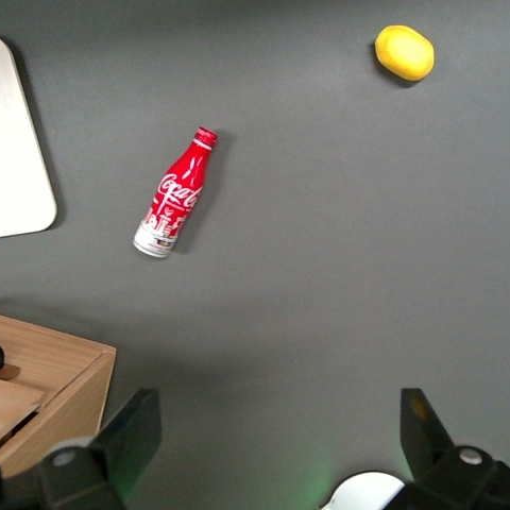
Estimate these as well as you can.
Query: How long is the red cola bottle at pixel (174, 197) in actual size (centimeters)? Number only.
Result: 20.2
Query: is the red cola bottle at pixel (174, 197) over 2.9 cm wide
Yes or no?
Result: yes
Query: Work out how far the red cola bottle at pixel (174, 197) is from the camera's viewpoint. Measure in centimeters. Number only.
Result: 57.2
